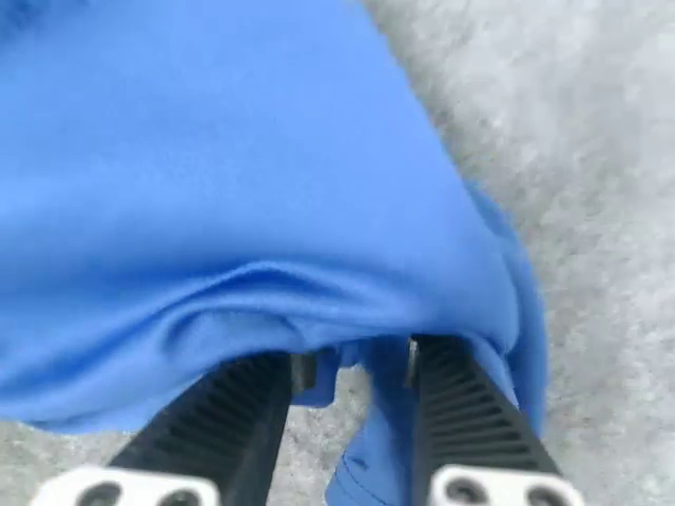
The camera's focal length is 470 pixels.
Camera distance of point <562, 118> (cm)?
15.8 centimetres.
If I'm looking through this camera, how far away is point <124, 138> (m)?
0.127 metres.
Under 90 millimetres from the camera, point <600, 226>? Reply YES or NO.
NO.
